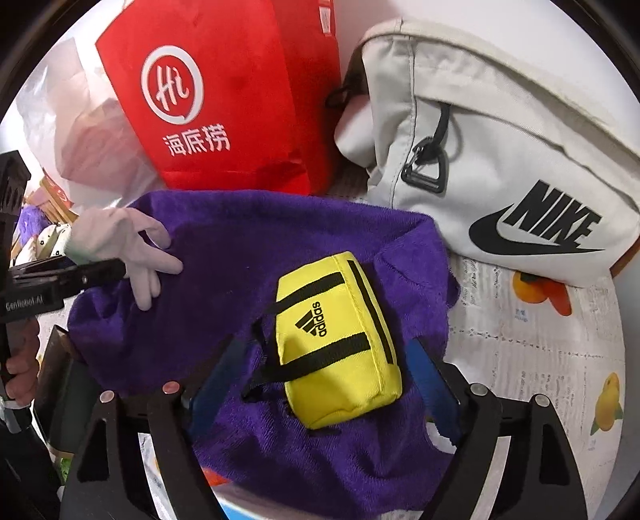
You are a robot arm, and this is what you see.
<question>From the camera's point of view, which is nearer: the small yellow pouch located at x=340, y=340 or the surface at x=372, y=298?</question>
<answer>The small yellow pouch located at x=340, y=340.</answer>
<question>quick check: the white sling bag located at x=500, y=140 or the surface at x=479, y=396 closer to cam?</question>
<answer>The surface at x=479, y=396.</answer>
<question>Which has the larger depth value, the surface at x=367, y=209 or the surface at x=374, y=339?</question>
<answer>The surface at x=367, y=209.</answer>
<question>Are the camera and the surface at x=447, y=167 separated by more than 6 centimetres?</question>
<answer>Yes.</answer>
